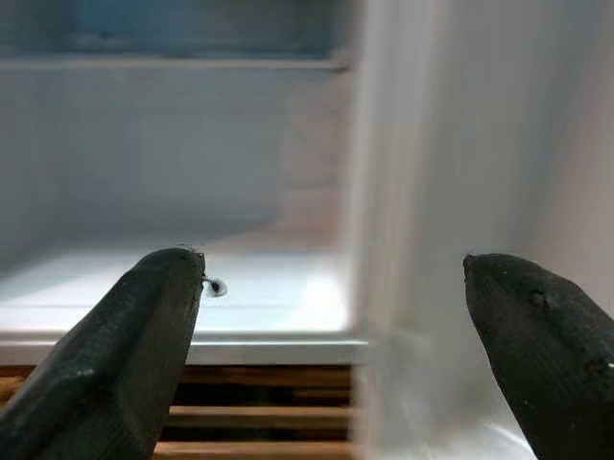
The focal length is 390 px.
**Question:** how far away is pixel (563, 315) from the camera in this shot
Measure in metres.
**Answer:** It's 0.07 meters away.

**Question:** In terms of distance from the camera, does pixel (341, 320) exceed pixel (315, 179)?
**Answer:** No

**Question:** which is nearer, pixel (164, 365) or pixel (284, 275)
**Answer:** Pixel (164, 365), I think.

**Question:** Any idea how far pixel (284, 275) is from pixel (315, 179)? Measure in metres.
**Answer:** Approximately 0.13 meters.

